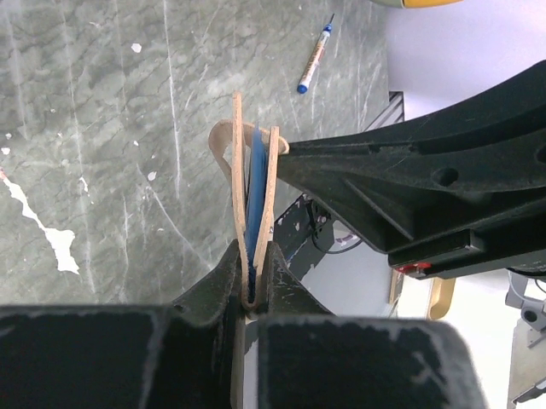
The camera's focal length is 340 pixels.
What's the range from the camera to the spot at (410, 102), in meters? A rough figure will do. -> 0.69m
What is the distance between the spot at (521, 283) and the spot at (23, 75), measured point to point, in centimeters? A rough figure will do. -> 92cm
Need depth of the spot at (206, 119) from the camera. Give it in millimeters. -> 302mm
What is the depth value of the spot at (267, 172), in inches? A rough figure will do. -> 5in
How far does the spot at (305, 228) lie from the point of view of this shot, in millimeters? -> 470mm
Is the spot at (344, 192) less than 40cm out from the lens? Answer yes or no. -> Yes
